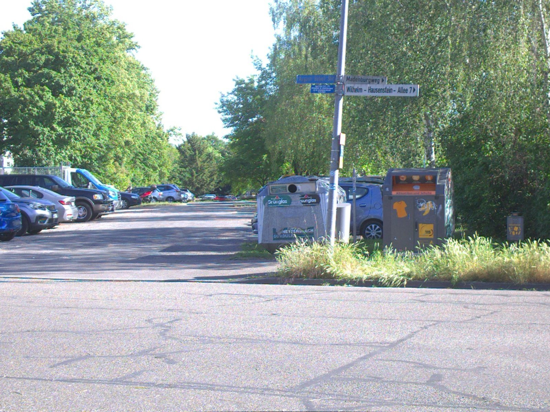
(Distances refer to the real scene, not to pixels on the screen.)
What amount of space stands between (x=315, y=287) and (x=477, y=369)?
9425 mm

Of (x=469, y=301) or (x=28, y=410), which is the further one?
(x=469, y=301)

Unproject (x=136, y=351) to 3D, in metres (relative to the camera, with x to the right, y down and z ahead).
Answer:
(-1.29, 1.35, 11.00)

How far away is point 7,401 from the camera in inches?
330

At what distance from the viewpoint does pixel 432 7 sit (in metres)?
30.9

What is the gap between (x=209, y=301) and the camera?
16.2 metres

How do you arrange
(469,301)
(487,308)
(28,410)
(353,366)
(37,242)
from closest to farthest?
(28,410), (353,366), (487,308), (469,301), (37,242)

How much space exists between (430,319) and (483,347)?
7.87ft

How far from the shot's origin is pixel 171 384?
9.11m

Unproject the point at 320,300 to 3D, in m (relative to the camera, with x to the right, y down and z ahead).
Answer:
(0.64, 1.31, 16.49)

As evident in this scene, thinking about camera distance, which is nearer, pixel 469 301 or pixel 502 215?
pixel 469 301

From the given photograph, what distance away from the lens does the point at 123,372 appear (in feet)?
32.3

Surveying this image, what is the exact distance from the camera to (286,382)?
915 cm

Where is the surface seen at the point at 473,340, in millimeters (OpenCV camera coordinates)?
(1951, 1313, 11561)

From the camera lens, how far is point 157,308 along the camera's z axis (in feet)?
49.0

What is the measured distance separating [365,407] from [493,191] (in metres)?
19.0

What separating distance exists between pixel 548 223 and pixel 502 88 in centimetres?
352

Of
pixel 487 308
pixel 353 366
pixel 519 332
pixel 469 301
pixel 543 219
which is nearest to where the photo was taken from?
pixel 353 366

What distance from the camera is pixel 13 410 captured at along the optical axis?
8.09 metres

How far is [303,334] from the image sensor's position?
39.7 feet

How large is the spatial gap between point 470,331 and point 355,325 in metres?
1.30

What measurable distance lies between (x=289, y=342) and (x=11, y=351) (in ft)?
8.67

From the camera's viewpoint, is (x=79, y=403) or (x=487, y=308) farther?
(x=487, y=308)
